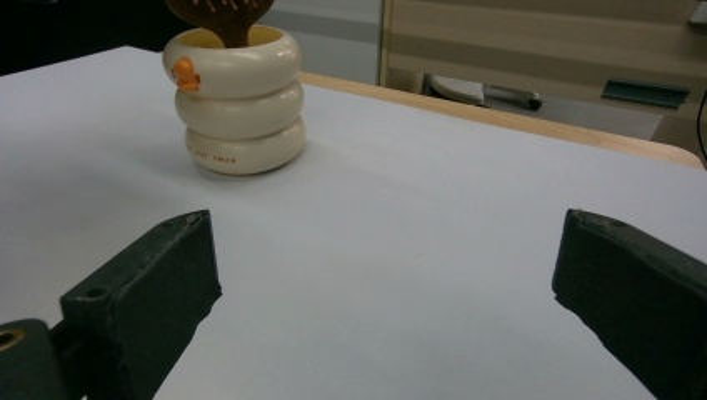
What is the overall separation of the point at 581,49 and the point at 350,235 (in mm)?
1297

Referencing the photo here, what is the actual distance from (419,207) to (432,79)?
1.877 metres

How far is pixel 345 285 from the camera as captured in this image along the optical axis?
210 mm

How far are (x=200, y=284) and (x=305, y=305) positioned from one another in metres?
0.120

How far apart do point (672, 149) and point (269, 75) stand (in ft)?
1.438

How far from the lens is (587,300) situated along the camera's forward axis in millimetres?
81

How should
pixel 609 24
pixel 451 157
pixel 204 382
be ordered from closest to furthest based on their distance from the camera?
pixel 204 382 < pixel 451 157 < pixel 609 24

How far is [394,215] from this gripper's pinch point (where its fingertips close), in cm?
15.1

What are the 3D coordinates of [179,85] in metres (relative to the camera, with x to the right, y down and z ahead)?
(-0.120, -0.079, 0.249)

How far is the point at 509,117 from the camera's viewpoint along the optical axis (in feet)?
1.487

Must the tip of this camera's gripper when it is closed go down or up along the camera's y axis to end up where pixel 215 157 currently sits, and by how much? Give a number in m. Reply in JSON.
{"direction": "up", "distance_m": 0.039}

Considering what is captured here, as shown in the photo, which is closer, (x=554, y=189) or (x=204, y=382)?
(x=204, y=382)

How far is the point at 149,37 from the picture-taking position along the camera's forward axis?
1.082 metres

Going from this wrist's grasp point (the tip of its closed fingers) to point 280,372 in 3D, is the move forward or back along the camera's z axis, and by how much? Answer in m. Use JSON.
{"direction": "forward", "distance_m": 0.055}

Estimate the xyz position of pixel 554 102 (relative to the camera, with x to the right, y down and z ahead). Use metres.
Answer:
(1.099, -0.530, 1.964)

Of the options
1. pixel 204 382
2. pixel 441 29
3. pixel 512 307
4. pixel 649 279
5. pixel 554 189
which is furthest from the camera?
pixel 441 29

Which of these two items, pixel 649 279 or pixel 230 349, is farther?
pixel 230 349

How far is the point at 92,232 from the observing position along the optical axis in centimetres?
24.0

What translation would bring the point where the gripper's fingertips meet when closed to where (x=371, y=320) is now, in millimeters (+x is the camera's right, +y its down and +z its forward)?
(1, 57, 79)

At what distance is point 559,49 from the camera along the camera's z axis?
120.0cm

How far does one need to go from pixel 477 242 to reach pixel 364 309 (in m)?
0.094

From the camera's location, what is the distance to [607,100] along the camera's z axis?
1219 millimetres

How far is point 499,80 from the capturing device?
4.433 ft

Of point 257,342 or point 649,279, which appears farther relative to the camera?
point 257,342

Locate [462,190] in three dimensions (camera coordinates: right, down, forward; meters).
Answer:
(0.087, -0.007, 0.287)

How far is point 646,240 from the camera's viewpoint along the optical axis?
0.236 ft

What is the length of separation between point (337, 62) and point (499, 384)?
5.128ft
